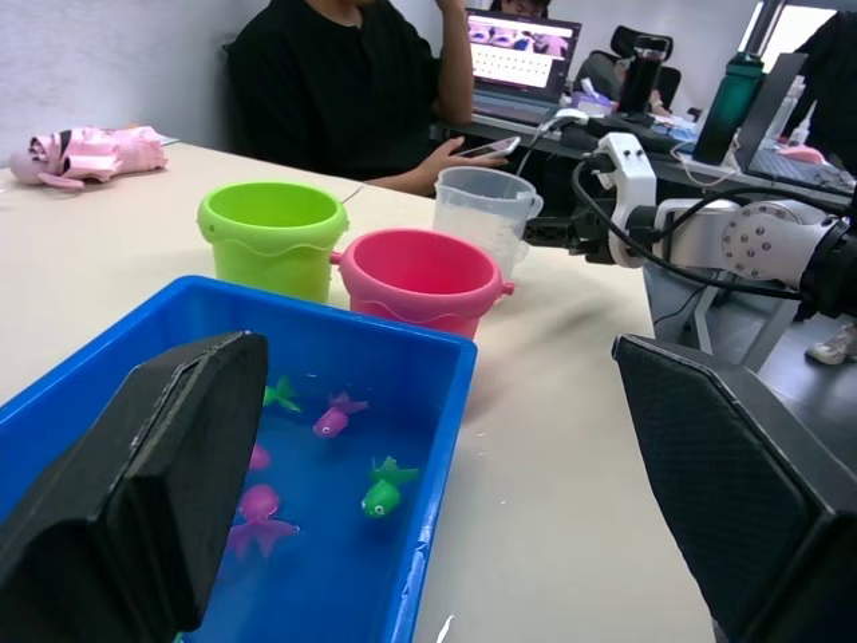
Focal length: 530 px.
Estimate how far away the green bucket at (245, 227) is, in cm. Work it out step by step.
Physical size ~ 9.7 cm
Endpoints: (199, 216), (331, 249)
Size in the image = sqrt((331 - 199)**2 + (249 - 216)**2) = 136 px
Distance = focal length * physical size / size in the image = 530 * 9.7 / 136 = 37.8 cm
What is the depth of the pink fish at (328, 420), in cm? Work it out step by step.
Physical size ~ 3.0 cm
Endpoints: (315, 433), (350, 400)
Size in the image = sqrt((350 - 315)**2 + (433 - 400)**2) = 48 px
Distance = focal length * physical size / size in the image = 530 * 3.0 / 48 = 33.1 cm
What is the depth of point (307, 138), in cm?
91.8
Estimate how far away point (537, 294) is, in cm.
49.8
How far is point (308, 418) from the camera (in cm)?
31.5
